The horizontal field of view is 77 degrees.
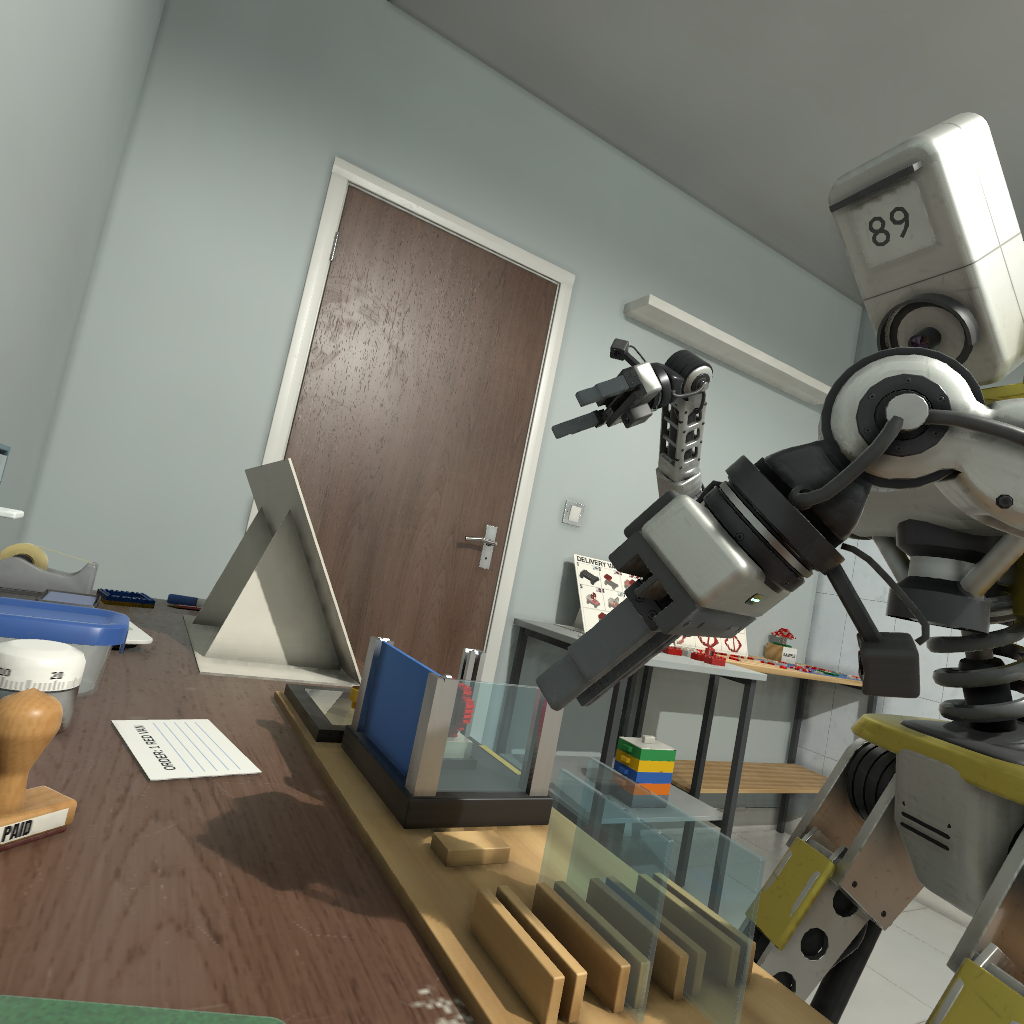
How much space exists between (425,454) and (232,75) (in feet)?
3.88

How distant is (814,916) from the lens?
2.411ft

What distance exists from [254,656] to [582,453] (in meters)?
1.73

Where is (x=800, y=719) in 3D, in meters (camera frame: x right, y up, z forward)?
(1.356, -0.975, 2.999)

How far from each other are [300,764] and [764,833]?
118.41 inches

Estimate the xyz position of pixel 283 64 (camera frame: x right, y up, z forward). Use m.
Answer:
(-0.660, 1.293, 1.844)

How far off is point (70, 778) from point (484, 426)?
73.05 inches

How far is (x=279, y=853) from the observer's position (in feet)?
1.21

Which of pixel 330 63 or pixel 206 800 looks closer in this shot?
pixel 206 800

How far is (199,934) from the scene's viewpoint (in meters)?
0.29

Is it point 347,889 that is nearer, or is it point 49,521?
point 347,889

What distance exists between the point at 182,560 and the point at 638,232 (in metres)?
2.02

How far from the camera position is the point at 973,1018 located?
0.53m

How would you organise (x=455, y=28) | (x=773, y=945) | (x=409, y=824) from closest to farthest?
(x=409, y=824)
(x=773, y=945)
(x=455, y=28)

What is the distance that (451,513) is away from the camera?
2142mm

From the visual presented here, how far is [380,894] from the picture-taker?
1.141 feet

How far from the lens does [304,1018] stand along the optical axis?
24.9 centimetres

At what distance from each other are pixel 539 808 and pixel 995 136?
260.5cm

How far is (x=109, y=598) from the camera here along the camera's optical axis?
104.0cm

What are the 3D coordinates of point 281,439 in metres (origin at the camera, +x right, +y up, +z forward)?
(-0.669, 0.211, 1.853)

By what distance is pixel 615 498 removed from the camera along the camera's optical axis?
248.4 centimetres

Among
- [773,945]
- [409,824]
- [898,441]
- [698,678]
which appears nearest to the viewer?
[898,441]

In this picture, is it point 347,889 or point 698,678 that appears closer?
point 347,889
